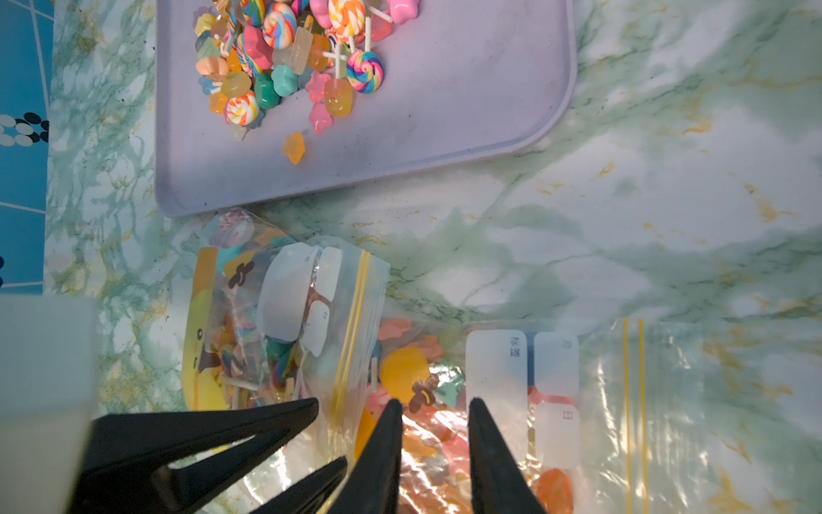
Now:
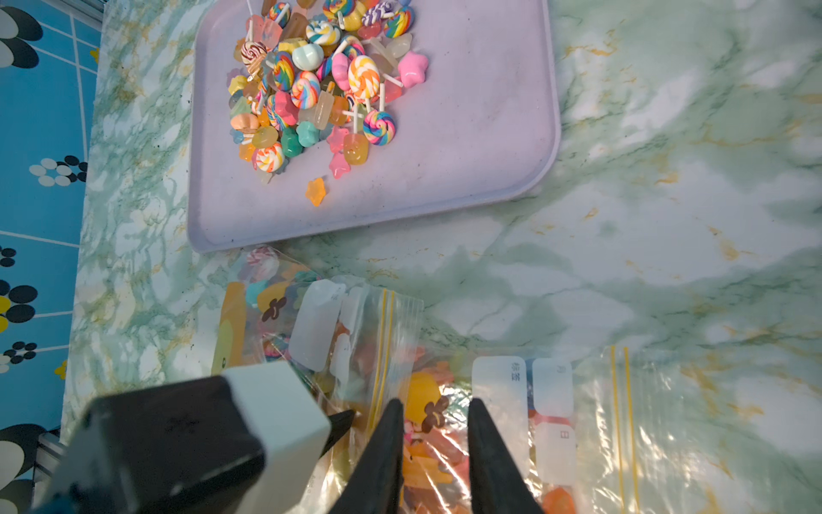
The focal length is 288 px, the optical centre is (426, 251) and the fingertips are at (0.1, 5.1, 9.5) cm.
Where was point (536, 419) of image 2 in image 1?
[536, 398]
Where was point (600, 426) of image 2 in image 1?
[607, 406]
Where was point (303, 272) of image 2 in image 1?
[279, 238]
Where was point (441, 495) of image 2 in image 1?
[427, 474]
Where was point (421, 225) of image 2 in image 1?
[412, 185]
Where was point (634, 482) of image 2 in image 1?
[642, 465]
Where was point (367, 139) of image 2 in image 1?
[351, 85]
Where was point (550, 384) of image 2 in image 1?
[553, 360]
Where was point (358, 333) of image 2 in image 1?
[336, 301]
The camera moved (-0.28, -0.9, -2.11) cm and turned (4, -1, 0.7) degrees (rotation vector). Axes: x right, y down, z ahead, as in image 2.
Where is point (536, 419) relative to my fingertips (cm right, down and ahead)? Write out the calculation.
In image 1: (536, 398)
Lens distortion: small
Without the rotation = (536, 398) rotated by (-4, 1, -0.7) degrees = (548, 424)
Parallax in x = 548 - 536 = 12 px
Pixels from centre = 548 - 426 = 122 px
Depth = (focal length * move right - pixels from centre * move ahead) / parallax = (288 * (-0.28) - 122 * (-2.11)) / 12 = (-80.64 - (-257.42)) / 12 = 176.78 / 12 = 14.7 cm
Right of the camera ~ 5.6 cm
Down from the camera ~ 8.0 cm
From the fingertips = (right, down, depth) - fingertips = (5.6, 8.0, 14.7) - (0.1, 5.1, 9.5) = (5.5, 2.9, 5.2) cm
Would the fingertips close on that exact spot? no
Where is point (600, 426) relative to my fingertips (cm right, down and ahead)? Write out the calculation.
In image 1: (607, 406)
Lens distortion: small
Without the rotation = (607, 406) rotated by (-4, 1, -0.7) degrees = (624, 433)
Parallax in x = 624 - 600 = 24 px
Pixels from centre = 624 - 426 = 198 px
Depth = (focal length * move right - pixels from centre * move ahead) / parallax = (288 * (-0.28) - 198 * (-2.11)) / 24 = (-80.64 - (-417.78)) / 24 = 337.14 / 24 = 14.0 cm
Right of the camera ~ 8.5 cm
Down from the camera ~ 8.0 cm
From the fingertips = (right, down, depth) - fingertips = (8.5, 8.0, 14.0) - (0.1, 5.1, 9.5) = (8.4, 2.9, 4.5) cm
Would the fingertips close on that exact spot? no
